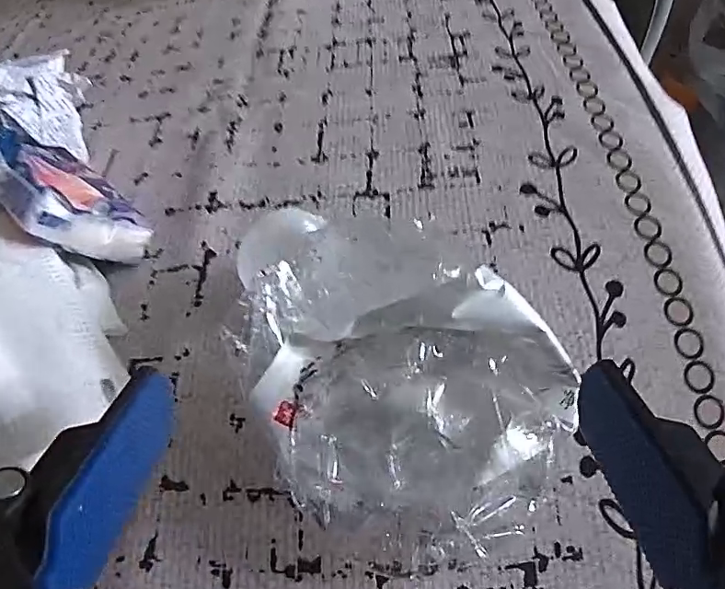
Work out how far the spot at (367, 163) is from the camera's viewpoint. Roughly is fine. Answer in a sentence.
Its depth is about 22 centimetres.

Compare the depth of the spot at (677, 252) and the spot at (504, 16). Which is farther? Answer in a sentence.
The spot at (504, 16) is further away.

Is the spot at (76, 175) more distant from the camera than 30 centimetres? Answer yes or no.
No.

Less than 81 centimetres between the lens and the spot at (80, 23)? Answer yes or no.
Yes.

